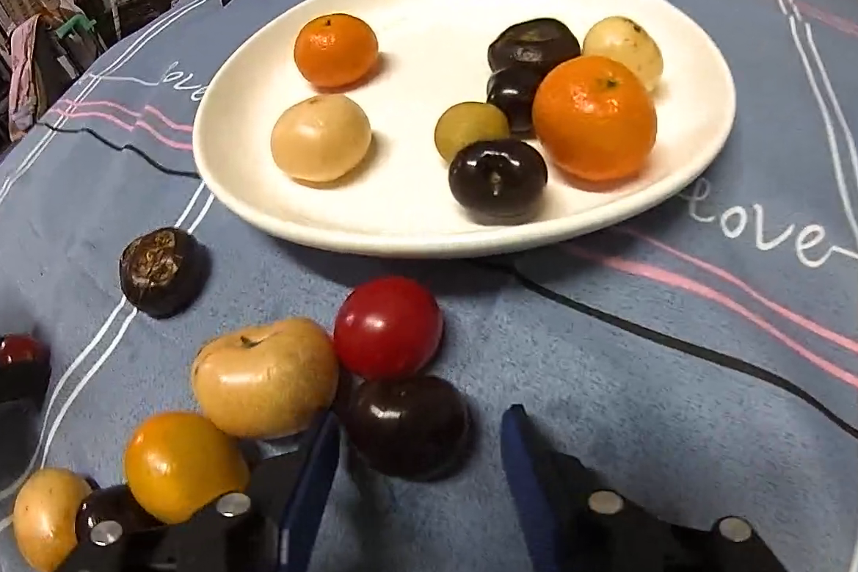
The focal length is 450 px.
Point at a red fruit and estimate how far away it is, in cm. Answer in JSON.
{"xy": [388, 329], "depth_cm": 12.4}
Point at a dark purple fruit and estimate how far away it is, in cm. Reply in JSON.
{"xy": [409, 428], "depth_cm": 11.0}
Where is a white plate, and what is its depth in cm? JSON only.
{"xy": [437, 14], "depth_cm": 24.4}
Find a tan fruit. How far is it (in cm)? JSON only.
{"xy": [262, 379], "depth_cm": 11.7}
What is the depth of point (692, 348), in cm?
12.2
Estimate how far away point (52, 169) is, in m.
0.273
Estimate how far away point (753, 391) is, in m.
0.109
